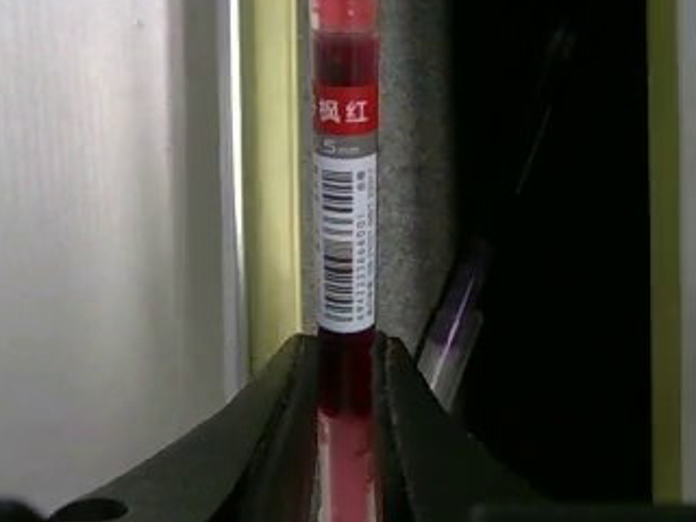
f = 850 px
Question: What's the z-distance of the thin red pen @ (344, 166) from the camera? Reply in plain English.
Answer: Maybe 11.8 centimetres.

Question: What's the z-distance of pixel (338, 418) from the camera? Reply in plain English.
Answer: Maybe 13.8 centimetres.

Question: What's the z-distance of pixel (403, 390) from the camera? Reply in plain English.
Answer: Maybe 11.6 centimetres.

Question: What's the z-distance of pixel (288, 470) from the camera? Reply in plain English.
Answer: Maybe 10.1 centimetres.

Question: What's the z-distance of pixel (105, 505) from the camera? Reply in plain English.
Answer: Maybe 7.8 centimetres.

